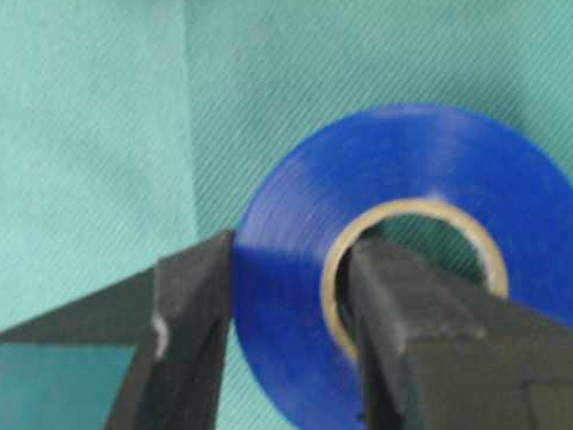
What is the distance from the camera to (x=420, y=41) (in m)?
0.165

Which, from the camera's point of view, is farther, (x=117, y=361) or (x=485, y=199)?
(x=485, y=199)

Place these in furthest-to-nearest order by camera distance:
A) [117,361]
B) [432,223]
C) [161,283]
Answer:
1. [432,223]
2. [161,283]
3. [117,361]

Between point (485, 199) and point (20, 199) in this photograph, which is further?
point (20, 199)

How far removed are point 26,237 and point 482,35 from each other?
0.112 meters

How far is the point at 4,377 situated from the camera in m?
0.081

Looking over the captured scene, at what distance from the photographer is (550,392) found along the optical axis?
0.078 meters

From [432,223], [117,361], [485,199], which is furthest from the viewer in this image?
[432,223]

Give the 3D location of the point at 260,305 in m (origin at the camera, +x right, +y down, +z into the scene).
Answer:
(-0.005, 0.018, 0.152)

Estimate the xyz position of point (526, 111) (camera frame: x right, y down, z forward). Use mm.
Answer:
(52, -22, 164)

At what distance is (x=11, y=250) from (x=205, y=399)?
76mm

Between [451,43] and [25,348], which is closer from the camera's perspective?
[25,348]

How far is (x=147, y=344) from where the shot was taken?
3.55 inches

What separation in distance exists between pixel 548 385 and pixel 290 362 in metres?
0.079

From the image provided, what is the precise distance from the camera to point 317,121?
0.554ft

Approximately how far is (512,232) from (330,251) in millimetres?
35

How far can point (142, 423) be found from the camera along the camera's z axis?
8.3 cm

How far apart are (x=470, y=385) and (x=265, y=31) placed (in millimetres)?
109

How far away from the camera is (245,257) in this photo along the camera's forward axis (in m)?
0.151

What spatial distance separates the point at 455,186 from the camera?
0.482 feet

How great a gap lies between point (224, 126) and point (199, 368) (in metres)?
0.062

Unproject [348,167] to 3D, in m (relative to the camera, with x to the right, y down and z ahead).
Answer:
(0.012, -0.009, 0.149)

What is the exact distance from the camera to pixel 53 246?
7.00 inches
